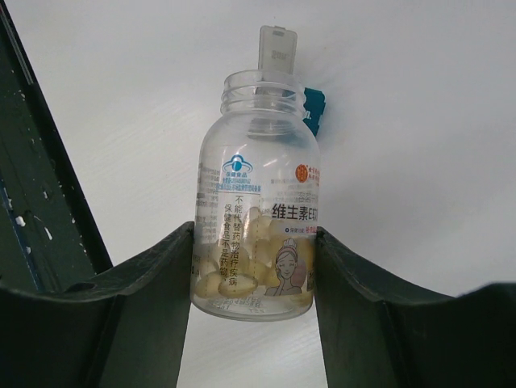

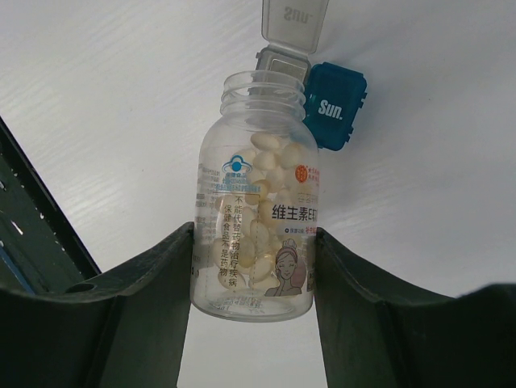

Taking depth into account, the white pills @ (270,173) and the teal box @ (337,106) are 3in apart.
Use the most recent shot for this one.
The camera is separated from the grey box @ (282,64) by 6in.
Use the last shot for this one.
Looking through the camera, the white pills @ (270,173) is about 4in away.
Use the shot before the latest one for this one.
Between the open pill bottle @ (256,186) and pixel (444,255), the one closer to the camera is the open pill bottle @ (256,186).
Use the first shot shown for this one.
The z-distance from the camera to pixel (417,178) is 10in.
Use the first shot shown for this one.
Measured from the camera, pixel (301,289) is 4in away.
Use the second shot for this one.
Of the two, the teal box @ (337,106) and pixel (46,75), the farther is pixel (46,75).
